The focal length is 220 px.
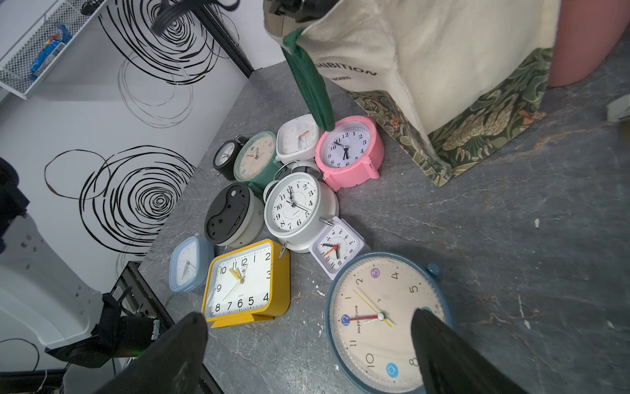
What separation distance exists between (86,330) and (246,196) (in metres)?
0.298

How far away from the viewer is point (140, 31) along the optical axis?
24.11 inches

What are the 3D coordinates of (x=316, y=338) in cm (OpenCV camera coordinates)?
(1.0, 16.7, 27.8)

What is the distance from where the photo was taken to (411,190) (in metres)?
0.296

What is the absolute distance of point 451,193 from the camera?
0.268 m

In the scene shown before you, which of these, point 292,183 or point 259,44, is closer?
point 292,183

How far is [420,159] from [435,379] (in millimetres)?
253

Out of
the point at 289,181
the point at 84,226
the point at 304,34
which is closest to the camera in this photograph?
the point at 304,34

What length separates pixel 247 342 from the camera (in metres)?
0.329

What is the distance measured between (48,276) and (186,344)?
36.9cm

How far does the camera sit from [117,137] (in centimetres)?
60.5

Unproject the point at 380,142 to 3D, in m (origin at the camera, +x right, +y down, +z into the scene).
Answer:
(0.109, -0.075, 0.330)

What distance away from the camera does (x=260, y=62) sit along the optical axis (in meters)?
0.804

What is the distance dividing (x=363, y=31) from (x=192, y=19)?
795 millimetres

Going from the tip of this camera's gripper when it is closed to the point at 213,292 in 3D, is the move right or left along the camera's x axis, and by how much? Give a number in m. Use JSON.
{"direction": "left", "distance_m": 0.162}

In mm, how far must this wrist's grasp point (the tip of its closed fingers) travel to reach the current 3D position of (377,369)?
165

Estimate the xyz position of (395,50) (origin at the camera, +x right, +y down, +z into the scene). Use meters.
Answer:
(0.064, -0.100, 0.162)

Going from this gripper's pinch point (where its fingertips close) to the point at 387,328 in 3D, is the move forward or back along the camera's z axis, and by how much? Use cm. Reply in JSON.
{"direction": "forward", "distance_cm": 12.2}

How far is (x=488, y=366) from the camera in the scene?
0.064 m

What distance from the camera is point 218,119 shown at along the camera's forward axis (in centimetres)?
80.0

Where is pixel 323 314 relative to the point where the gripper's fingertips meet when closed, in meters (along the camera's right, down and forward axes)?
(0.019, 0.093, 0.192)

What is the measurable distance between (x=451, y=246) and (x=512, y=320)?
7.4 centimetres

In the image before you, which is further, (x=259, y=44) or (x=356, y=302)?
(x=259, y=44)

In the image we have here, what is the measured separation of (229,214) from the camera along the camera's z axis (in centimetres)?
40.8

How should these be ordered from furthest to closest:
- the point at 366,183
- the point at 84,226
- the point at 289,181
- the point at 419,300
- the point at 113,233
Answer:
the point at 113,233 > the point at 84,226 > the point at 289,181 > the point at 366,183 > the point at 419,300

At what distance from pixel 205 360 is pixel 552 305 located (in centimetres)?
44.1

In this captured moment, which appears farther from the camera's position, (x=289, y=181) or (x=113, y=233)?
(x=113, y=233)
